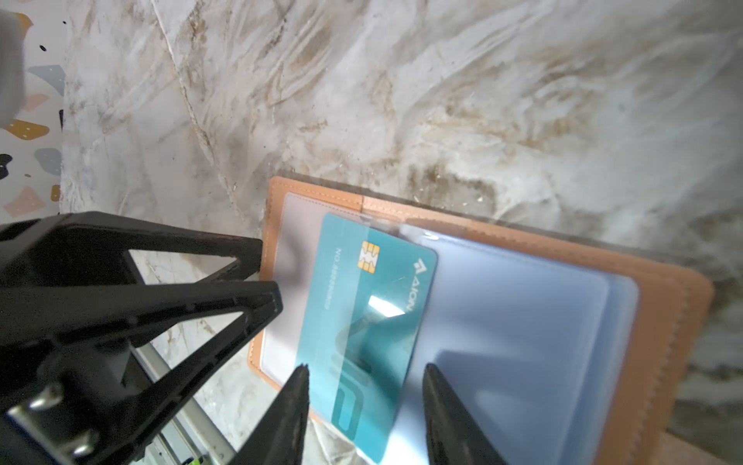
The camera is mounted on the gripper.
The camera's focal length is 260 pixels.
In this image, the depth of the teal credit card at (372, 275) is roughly 0.11 meters.
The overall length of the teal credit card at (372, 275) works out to 0.08 meters.
